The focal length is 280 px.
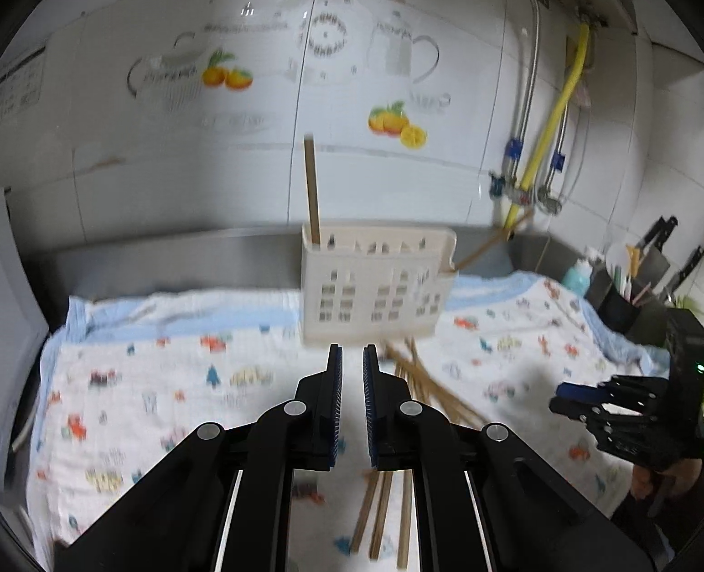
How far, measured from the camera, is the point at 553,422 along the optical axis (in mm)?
271

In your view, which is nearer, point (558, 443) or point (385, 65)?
point (558, 443)

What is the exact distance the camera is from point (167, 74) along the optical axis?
0.211 m

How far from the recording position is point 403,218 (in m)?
0.453

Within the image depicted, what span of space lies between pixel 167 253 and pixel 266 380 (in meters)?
0.215

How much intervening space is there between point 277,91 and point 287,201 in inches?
6.13

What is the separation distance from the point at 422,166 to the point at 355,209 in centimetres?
13.0

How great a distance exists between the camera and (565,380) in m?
0.334

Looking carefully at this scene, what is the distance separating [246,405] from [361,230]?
0.240 metres

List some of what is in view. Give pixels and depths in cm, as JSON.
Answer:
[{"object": "glossy white tiled wall", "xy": [395, 179], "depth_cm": 40.8}, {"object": "yellow hose", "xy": [555, 120], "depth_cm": 35.2}]

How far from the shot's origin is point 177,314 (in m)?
0.335

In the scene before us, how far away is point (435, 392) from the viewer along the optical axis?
1.004ft

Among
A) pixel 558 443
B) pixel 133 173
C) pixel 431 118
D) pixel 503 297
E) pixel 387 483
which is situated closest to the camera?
pixel 387 483

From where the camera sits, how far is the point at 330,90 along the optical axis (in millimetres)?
301

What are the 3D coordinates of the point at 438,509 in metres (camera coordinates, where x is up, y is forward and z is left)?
(-0.046, 0.043, -0.018)

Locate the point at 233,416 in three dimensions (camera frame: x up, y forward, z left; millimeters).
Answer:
(-135, 249, 122)

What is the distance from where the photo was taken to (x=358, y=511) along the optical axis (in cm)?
18.8

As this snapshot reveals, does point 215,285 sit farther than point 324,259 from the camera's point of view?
Yes
